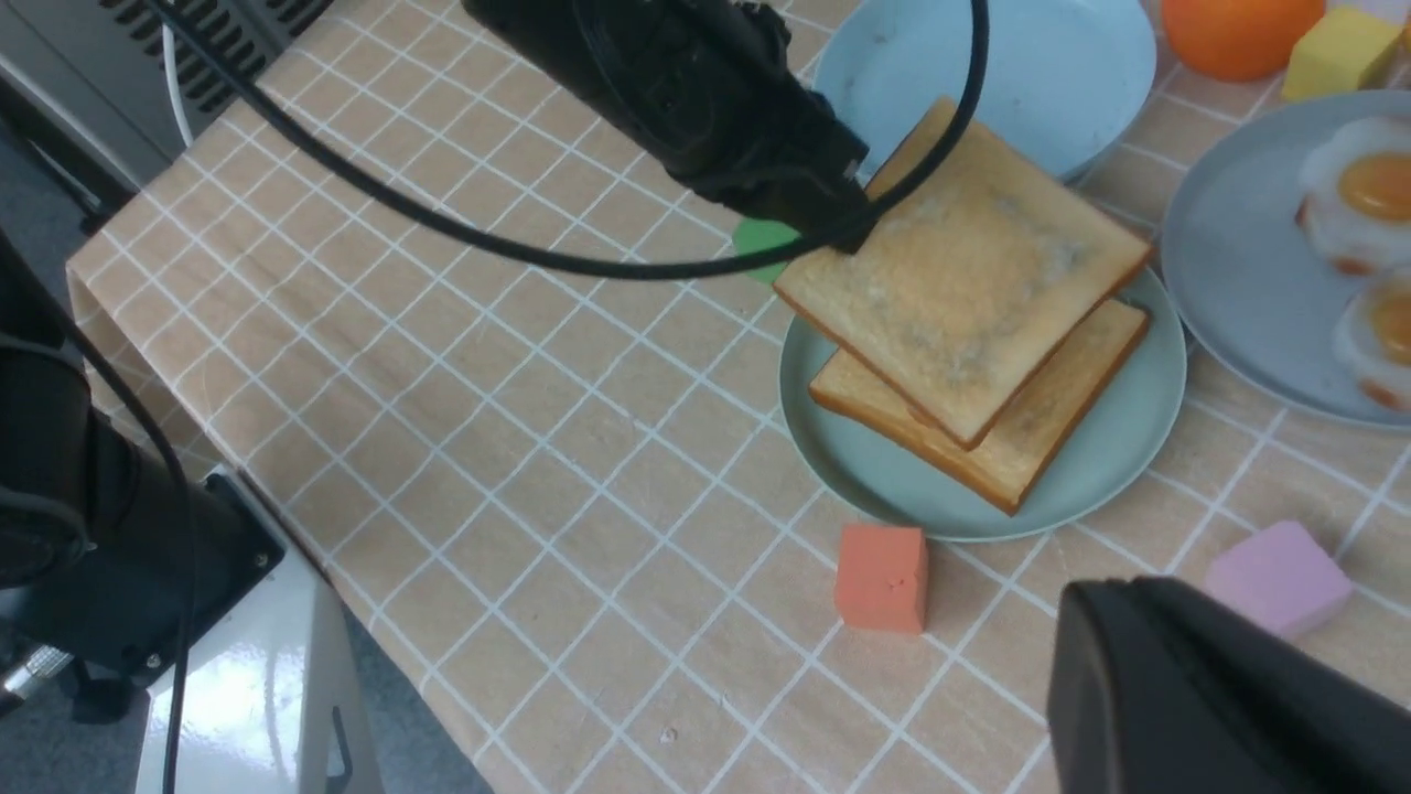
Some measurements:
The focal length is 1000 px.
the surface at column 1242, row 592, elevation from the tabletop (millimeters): 32
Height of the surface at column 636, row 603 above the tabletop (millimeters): 0
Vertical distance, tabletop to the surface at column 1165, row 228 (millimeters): 20
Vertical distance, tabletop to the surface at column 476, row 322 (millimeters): 0
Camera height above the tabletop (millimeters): 434
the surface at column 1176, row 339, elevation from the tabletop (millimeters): 17
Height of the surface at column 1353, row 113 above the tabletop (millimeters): 17
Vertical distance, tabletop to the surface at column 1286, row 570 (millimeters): 34
